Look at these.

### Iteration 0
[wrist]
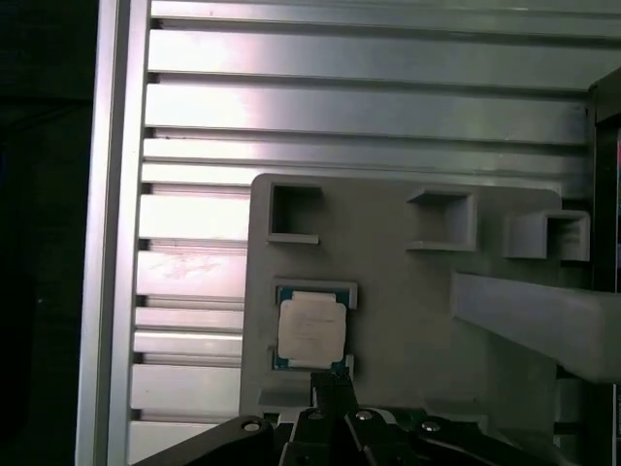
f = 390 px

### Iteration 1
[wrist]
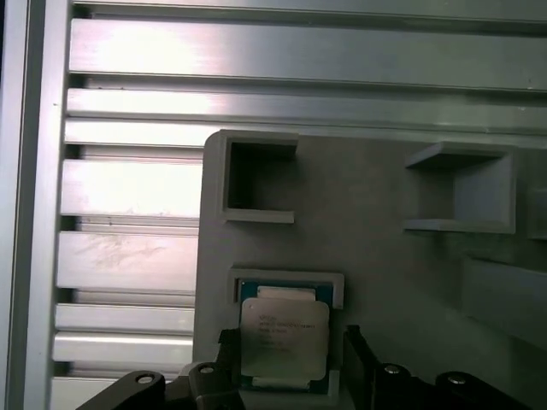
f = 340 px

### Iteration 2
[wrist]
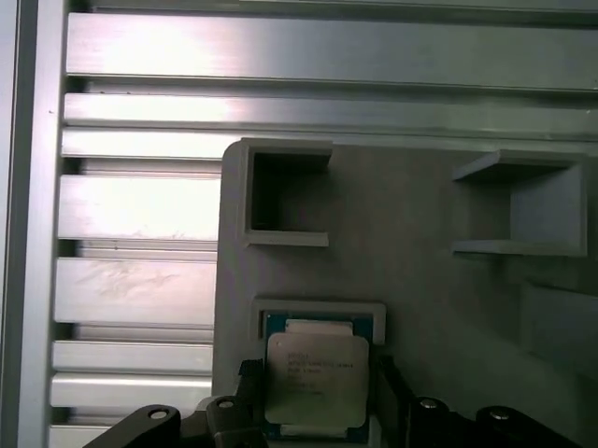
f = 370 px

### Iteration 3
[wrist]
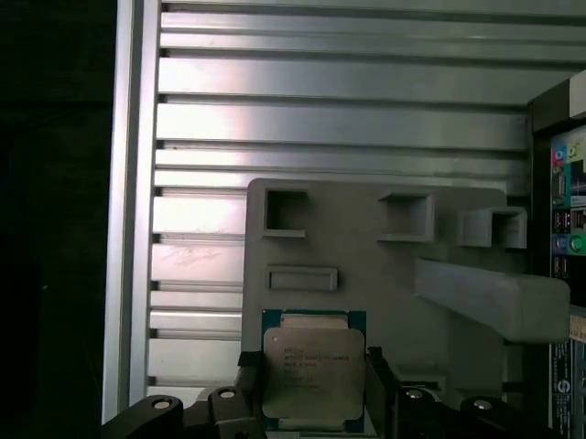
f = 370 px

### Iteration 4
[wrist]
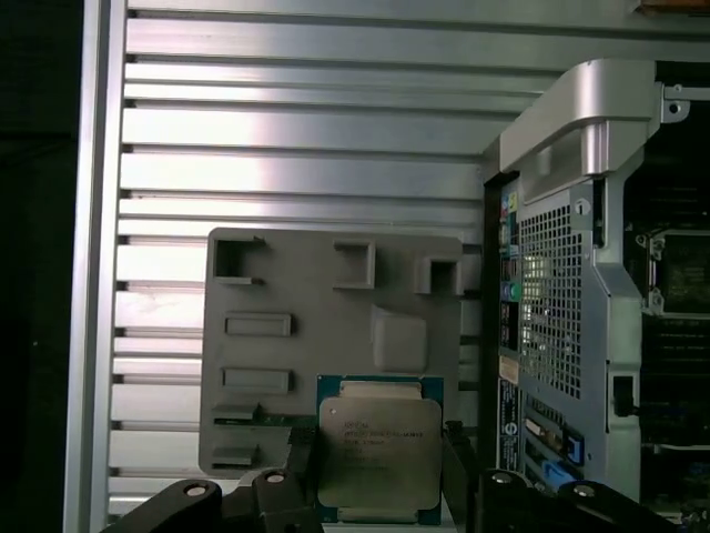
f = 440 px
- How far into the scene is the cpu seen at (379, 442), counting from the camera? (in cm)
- 15.2 cm.
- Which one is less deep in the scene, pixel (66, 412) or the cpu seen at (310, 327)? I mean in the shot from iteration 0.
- The cpu seen at (310, 327).
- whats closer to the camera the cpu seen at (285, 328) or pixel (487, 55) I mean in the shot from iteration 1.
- The cpu seen at (285, 328).
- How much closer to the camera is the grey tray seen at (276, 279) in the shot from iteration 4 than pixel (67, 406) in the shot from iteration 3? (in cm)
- 75.1 cm.
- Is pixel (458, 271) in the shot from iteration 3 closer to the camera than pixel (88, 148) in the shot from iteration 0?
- Yes.
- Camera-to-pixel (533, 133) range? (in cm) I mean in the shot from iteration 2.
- 18.1 cm.
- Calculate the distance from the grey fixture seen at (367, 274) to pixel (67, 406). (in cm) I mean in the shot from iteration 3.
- 124.5 cm.
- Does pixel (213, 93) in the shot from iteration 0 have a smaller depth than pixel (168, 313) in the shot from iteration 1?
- No.
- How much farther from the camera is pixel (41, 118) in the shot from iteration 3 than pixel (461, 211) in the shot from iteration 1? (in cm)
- 94.8 cm.
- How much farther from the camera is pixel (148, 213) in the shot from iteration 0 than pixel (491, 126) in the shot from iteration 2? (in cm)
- 9.2 cm.
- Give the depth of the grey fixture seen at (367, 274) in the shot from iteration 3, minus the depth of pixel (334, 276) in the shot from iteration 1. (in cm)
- 13.2 cm.
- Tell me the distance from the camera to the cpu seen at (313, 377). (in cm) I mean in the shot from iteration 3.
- 15.1 cm.
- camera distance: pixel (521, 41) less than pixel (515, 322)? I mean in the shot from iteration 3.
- No.
